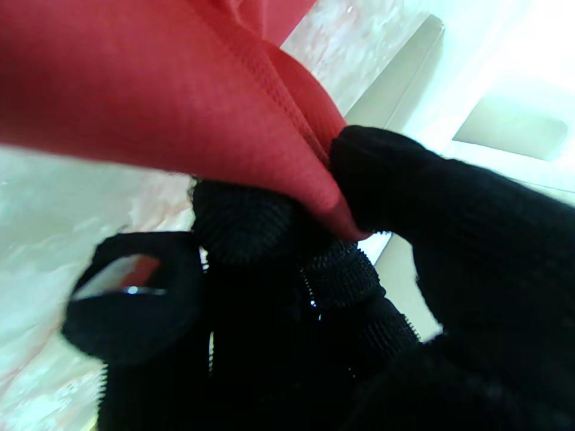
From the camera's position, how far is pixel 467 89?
1.496 ft

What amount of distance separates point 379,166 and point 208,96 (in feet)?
0.129

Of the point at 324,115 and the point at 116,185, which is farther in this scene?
the point at 116,185

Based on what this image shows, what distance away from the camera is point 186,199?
0.940 feet

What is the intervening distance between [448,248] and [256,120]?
0.046 meters

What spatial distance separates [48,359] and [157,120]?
30.4 centimetres

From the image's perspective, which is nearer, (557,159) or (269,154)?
(269,154)

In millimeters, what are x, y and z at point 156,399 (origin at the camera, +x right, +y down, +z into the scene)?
(-29, 41, 75)

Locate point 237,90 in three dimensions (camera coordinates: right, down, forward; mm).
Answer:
(-10, -26, 69)

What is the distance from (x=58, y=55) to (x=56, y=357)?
30.8 cm

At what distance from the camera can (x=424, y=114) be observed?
1.501ft

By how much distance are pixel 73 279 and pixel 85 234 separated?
0.137 ft

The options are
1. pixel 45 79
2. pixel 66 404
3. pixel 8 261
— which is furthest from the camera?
pixel 66 404

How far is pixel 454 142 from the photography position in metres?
0.442

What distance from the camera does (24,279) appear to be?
8.18 inches

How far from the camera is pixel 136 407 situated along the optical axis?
75mm

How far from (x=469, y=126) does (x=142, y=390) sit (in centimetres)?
50.2

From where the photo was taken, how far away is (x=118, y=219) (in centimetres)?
23.9

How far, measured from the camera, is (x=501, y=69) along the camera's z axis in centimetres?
46.2

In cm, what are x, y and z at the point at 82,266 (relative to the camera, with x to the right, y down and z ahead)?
(-14.2, 3.6, 24.0)

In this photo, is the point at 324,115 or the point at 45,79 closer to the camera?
the point at 45,79

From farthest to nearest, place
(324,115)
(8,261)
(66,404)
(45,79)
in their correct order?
(66,404) → (8,261) → (324,115) → (45,79)

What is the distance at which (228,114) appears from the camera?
6.8 centimetres
